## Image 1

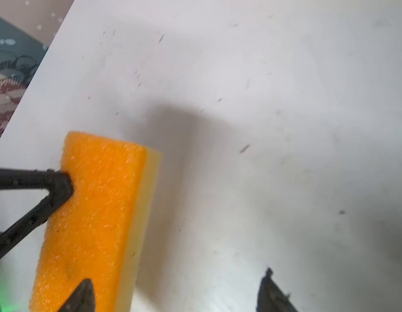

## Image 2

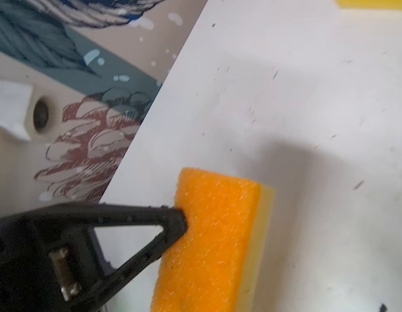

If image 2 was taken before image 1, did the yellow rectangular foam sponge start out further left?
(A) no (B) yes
(A) no
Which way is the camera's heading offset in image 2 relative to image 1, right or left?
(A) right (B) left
(B) left
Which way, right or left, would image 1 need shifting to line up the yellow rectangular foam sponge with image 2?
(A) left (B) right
(B) right
